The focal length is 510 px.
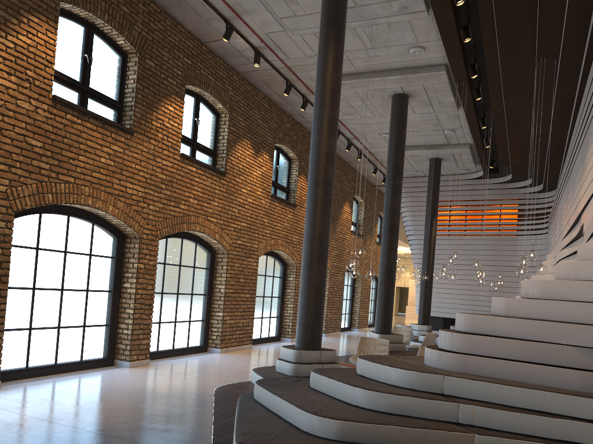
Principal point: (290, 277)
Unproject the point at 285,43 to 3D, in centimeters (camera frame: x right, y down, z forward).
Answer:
(-9, -441, 963)

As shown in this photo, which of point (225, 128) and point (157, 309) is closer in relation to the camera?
point (157, 309)

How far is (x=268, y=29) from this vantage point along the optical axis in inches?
361

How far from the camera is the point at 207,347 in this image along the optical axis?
11.2 metres

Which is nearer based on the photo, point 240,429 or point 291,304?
point 240,429

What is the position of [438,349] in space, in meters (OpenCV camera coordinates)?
(1.41, 0.69, 4.89)

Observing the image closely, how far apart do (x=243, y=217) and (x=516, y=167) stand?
917 centimetres

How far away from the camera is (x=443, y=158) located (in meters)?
16.1

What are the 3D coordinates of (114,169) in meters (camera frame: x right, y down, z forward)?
(-2.74, -1.68, 7.95)

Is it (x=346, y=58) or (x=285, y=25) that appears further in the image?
(x=346, y=58)

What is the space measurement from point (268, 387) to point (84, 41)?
5983 mm

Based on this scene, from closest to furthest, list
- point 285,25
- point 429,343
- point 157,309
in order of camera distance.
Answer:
point 285,25 < point 157,309 < point 429,343

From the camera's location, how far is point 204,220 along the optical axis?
10.3 meters

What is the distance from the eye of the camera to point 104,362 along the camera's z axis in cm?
845

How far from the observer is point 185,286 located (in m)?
10.5

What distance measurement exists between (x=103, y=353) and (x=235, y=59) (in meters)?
6.40

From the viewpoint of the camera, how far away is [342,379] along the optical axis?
4.77 metres

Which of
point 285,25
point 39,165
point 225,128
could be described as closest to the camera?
point 39,165

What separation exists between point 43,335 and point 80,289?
903 mm

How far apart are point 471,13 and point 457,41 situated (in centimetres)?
65

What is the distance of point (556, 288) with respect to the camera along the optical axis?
4.42 meters

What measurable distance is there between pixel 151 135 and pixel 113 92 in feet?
2.87

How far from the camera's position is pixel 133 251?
8.61 metres
